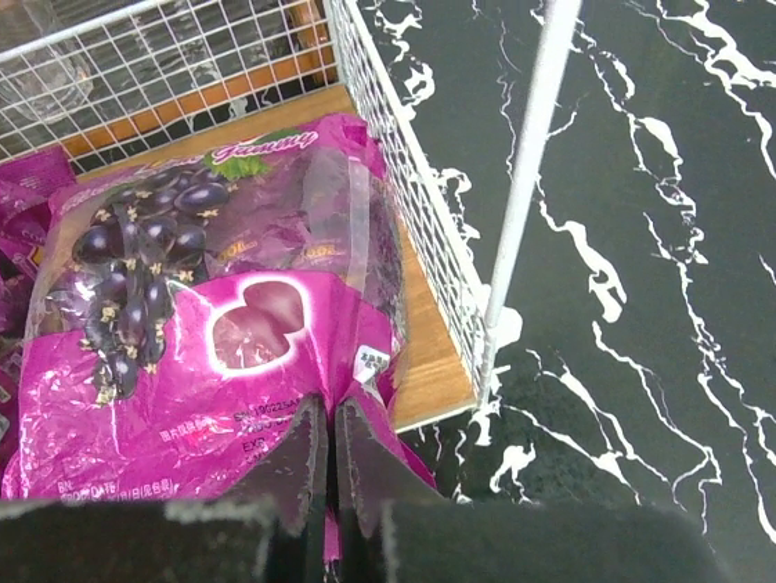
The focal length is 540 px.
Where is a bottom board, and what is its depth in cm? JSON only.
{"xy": [436, 387], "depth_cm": 21.3}
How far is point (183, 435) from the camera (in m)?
0.139
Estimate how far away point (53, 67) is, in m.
0.285
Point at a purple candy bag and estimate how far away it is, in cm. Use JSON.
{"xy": [215, 290], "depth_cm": 14.4}
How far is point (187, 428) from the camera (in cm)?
13.9
